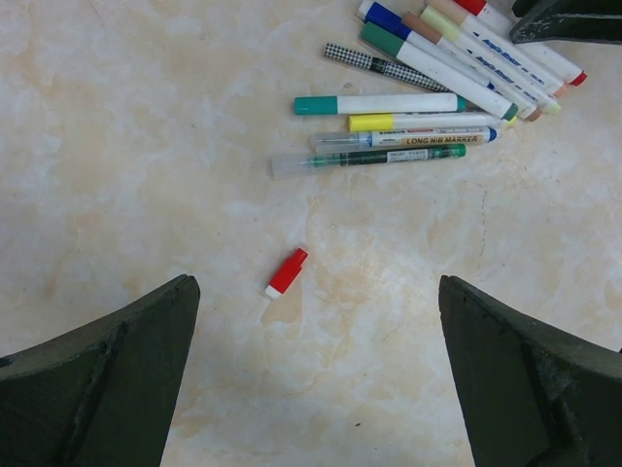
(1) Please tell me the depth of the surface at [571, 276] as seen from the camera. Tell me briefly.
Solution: Its depth is about 31.9 centimetres.
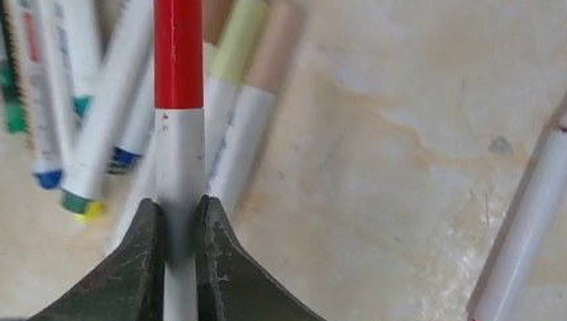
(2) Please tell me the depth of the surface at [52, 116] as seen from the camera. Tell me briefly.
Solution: Its depth is about 20.5 centimetres.
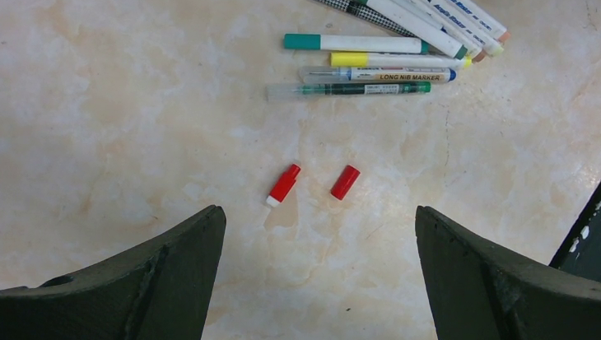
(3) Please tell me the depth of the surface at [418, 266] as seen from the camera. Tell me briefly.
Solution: Its depth is about 32.1 centimetres.
